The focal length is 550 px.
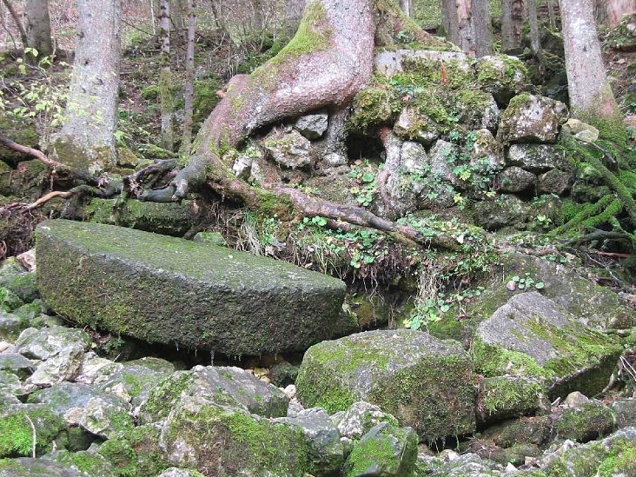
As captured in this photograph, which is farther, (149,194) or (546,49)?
(546,49)

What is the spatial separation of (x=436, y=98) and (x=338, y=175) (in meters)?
1.77

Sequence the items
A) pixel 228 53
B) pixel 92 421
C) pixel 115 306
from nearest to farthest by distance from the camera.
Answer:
pixel 92 421
pixel 115 306
pixel 228 53

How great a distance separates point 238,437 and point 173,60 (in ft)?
36.2

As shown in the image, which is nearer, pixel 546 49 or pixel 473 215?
pixel 473 215

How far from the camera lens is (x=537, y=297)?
5043mm

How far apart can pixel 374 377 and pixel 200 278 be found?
1711 millimetres

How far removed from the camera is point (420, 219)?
6863mm

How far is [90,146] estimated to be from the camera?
6.72m

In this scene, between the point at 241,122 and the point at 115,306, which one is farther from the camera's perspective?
the point at 241,122

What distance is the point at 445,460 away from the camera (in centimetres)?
339

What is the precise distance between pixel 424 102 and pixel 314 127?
62.0 inches

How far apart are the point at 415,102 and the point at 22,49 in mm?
8497

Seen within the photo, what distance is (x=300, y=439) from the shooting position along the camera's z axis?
9.06 feet

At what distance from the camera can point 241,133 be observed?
7.45 m

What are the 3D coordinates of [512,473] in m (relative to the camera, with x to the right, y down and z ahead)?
(0.90, 1.09, 2.56)

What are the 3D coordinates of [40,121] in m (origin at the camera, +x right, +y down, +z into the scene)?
(-3.48, -1.47, 7.00)

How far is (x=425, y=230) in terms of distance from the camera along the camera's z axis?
20.4 ft

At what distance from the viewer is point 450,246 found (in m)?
6.18

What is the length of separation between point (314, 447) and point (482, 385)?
5.64ft

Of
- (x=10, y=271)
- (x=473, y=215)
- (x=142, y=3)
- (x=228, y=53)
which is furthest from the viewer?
(x=142, y=3)

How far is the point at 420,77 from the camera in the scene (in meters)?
8.17

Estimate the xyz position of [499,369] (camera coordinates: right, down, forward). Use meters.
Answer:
(1.41, 1.02, 4.27)
